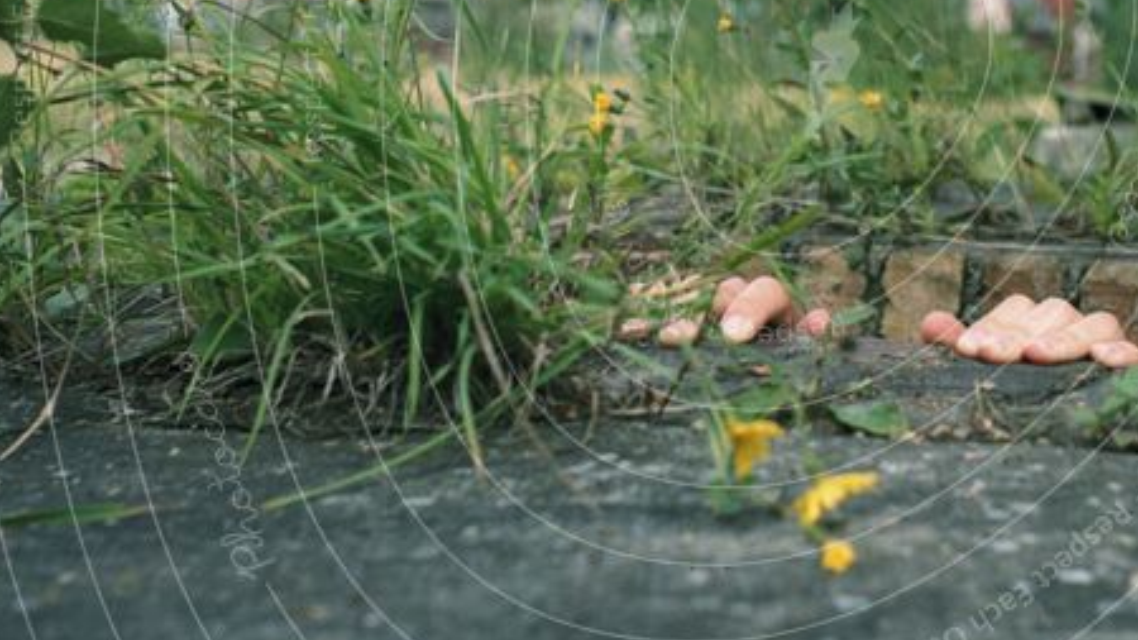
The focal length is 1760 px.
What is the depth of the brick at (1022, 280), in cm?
262.5
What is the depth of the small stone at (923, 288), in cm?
260.7
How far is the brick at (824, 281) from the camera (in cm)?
260.7
